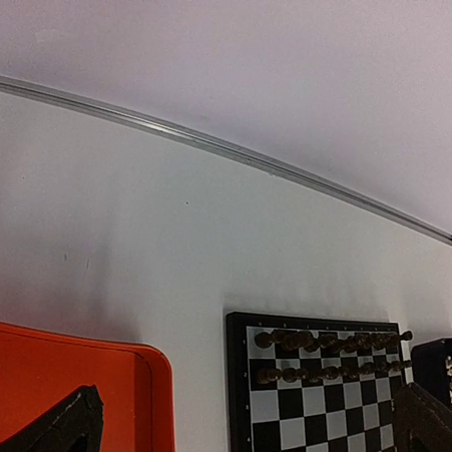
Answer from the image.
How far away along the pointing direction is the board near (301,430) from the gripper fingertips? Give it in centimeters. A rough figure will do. 13
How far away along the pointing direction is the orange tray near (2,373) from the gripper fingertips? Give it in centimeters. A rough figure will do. 7
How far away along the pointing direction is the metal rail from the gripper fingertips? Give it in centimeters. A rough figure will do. 35
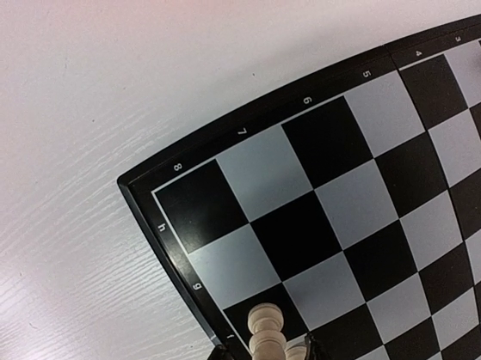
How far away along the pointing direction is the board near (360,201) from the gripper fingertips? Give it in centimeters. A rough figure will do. 6
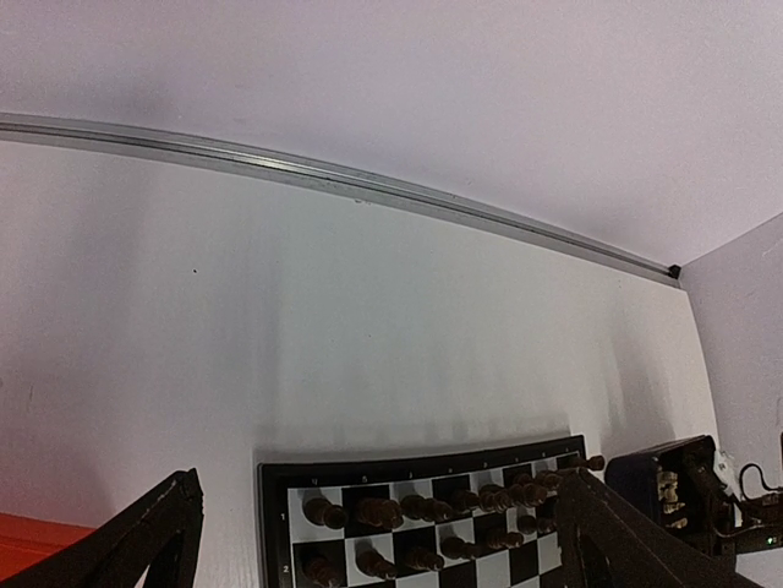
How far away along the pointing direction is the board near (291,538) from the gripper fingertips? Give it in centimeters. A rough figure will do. 6
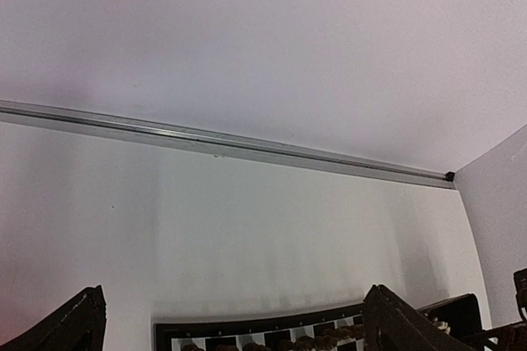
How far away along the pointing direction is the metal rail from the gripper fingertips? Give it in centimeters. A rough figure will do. 25
